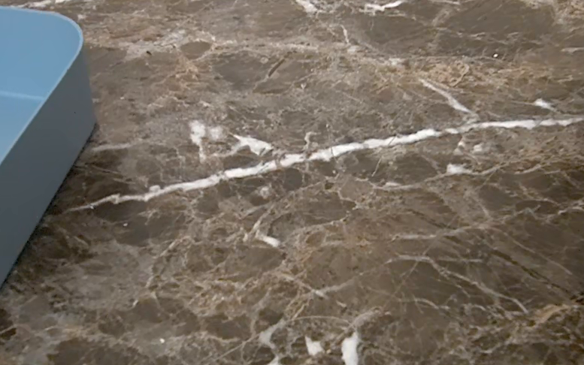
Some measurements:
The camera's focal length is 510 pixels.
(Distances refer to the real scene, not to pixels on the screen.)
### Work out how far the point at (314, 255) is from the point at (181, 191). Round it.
Around 7 centimetres, point to point.

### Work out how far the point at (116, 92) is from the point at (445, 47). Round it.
Around 19 centimetres, point to point.

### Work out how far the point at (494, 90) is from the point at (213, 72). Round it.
Around 15 centimetres, point to point.

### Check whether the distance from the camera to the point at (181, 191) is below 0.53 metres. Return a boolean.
True

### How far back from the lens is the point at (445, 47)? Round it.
Looks like 30 centimetres.

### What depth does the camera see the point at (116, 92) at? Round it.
It's roughly 28 centimetres from the lens.

